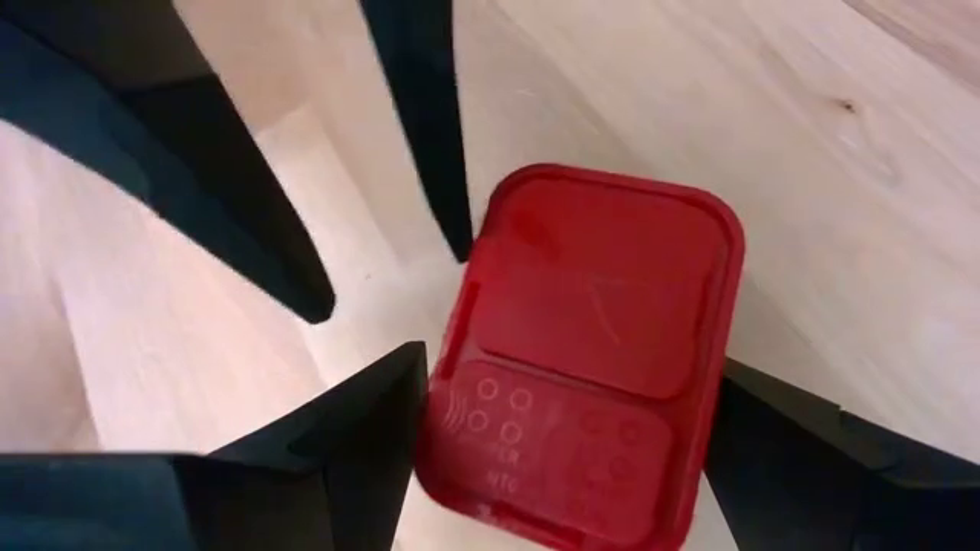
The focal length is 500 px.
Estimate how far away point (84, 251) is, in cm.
23.8
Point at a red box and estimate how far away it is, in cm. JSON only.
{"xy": [576, 377], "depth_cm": 8.5}
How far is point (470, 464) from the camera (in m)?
0.086
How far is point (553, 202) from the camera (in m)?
0.095
